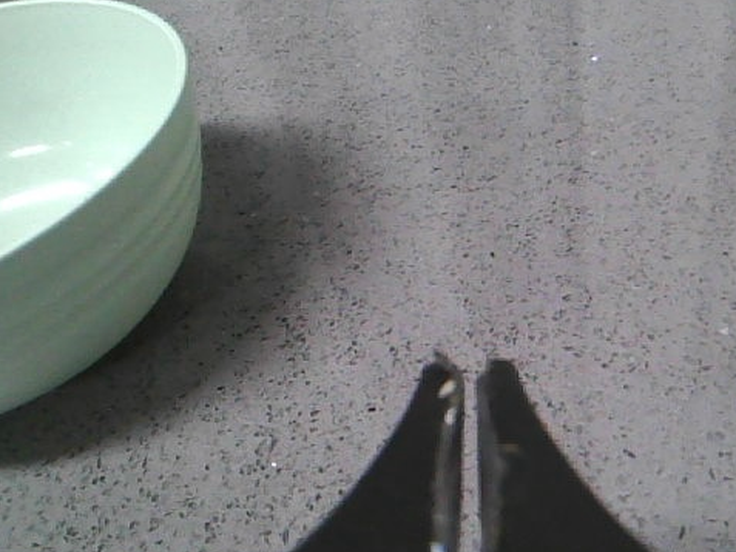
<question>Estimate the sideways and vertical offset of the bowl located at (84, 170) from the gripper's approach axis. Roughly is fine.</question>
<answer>Left 18 cm, then down 4 cm</answer>
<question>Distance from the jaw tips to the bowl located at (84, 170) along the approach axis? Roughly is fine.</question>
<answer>25 cm</answer>
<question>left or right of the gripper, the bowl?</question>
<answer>Left</answer>
